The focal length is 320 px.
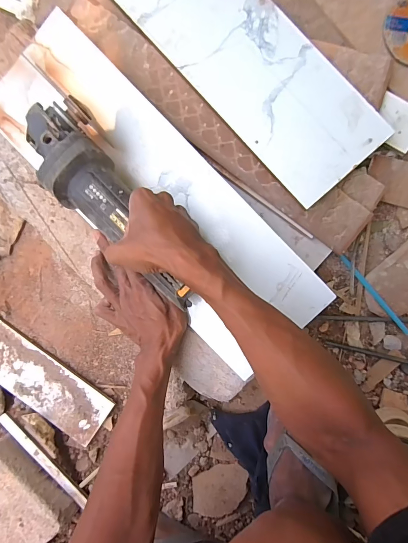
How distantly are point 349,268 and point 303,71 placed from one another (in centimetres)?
27.6

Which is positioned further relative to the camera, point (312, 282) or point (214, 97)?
point (214, 97)

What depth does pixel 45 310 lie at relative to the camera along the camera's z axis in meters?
0.570

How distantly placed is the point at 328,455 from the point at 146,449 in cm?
18.5

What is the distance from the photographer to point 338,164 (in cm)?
43.0

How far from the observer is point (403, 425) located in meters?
0.425

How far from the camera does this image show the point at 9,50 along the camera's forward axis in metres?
0.472

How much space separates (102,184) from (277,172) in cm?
21.8

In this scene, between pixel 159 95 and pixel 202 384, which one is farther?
pixel 159 95

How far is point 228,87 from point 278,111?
0.233 ft

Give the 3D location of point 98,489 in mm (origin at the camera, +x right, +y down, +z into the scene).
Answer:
(-104, 220, 291)

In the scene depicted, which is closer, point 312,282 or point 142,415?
point 142,415

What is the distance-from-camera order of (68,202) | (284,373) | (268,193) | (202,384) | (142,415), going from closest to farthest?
(284,373) → (142,415) → (68,202) → (202,384) → (268,193)

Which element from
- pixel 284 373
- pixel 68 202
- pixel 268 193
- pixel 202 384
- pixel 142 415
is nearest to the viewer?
pixel 284 373

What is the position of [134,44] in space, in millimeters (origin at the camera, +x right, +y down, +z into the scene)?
(-89, -293, 481)

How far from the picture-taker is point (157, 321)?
0.385m

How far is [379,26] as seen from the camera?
0.483m

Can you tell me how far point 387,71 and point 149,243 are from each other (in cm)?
41.4

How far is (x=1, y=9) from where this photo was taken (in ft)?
1.895

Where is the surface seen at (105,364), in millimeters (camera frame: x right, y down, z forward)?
(-172, 173, 555)

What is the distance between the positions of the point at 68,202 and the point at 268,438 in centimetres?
43.2

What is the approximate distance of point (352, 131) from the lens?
438 millimetres

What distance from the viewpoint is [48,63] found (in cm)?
45.0
